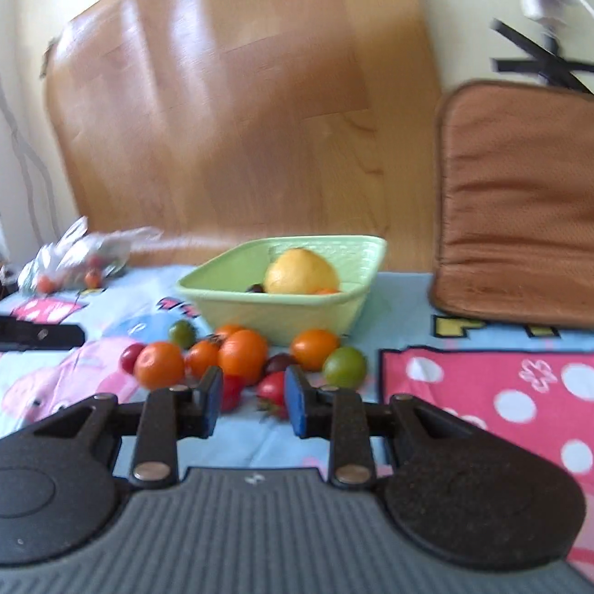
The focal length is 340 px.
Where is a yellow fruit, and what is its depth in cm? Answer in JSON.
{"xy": [299, 271], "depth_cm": 28.7}
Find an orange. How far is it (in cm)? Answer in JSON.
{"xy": [160, 363], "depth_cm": 23.3}
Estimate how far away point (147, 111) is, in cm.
49.8
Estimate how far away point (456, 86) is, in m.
0.285
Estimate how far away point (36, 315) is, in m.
0.460
